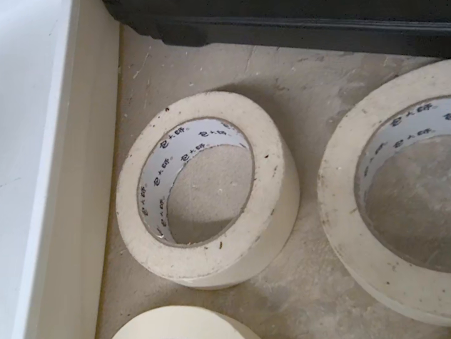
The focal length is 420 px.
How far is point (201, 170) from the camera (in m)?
0.30
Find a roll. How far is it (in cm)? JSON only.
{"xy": [215, 119], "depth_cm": 26.7}
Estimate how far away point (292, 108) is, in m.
0.28
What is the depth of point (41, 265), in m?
0.23
